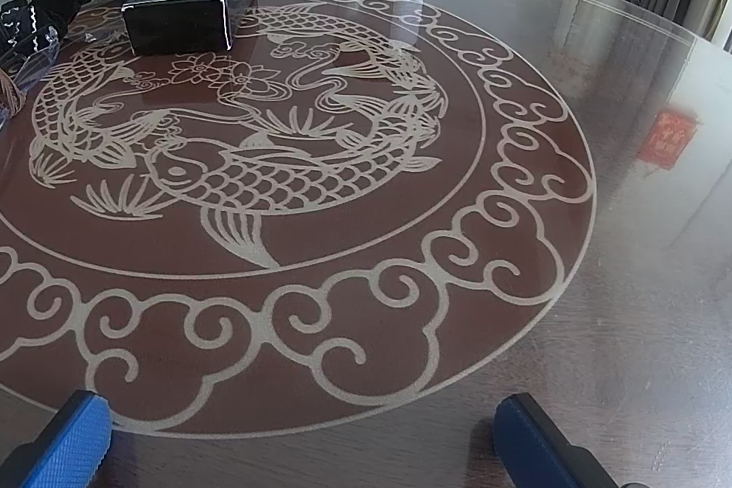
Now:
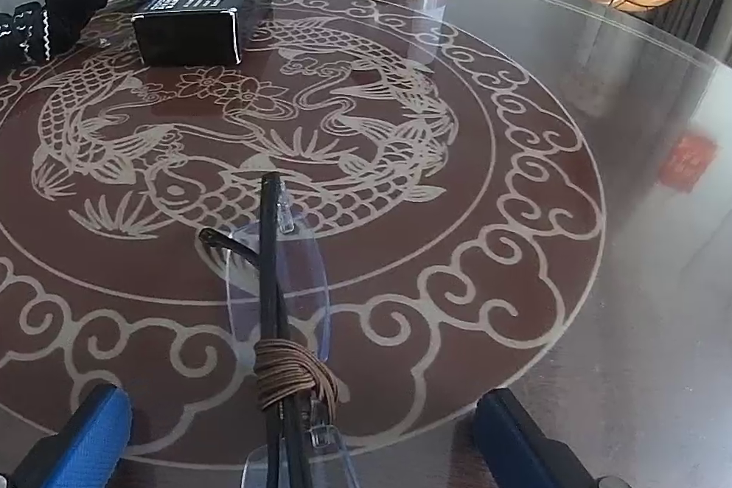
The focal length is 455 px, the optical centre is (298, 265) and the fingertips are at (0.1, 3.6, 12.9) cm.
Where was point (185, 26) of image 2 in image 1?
[176, 14]
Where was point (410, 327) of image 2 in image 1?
[419, 289]
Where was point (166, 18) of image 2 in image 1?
[157, 6]
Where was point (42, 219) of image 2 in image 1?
[43, 206]
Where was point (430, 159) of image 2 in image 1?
[423, 132]
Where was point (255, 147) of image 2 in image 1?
[252, 126]
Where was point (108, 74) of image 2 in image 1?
[99, 66]
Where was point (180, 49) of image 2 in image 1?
[172, 37]
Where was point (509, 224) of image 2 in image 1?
[504, 190]
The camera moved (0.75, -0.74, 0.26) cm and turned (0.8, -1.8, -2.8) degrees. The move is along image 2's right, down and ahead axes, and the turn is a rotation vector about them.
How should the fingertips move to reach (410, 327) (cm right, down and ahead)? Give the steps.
Same point in image 1: (419, 289)
Lens distortion: small
Corrected for the turn = (419, 289) rotated by (-0.8, 1.8, 2.8) degrees = (433, 302)
Shift in y = 302 - 327 = -25 px
Pixels from centre = 302 - 265 = 37 px
Depth = (focal length * move down - pixels from centre * move ahead) / shift = (455 * (-0.74) - 37 * 0.26) / (-25) = (-336.7 - 9.62) / (-25) = -346.32 / (-25) = 13.9 cm
Right of the camera = (x - centre x) * depth / focal length = (410 - 298) * 13.9 / 455 = 3.4 cm
Down from the camera = (y - centre y) * depth / focal length = (327 - 265) * 13.9 / 455 = 1.9 cm
Offset = (right, down, depth) - fingertips = (3.4, 1.9, 13.9) - (0.1, 3.6, 12.9) = (3.3, -1.7, 1.0) cm
Is that point where the fingertips would close? maybe
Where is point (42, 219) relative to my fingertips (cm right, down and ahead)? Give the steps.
Same point in image 1: (43, 206)
Lens distortion: too large to triangulate
Depth ≈ 16.2 cm
Right of the camera ≈ -10.3 cm
Down from the camera ≈ -1.9 cm
Offset = (right, down, depth) - fingertips = (-10.3, -1.9, 16.2) - (0.1, 3.6, 12.9) = (-10.4, -5.5, 3.3) cm
Is that point where the fingertips would close? no
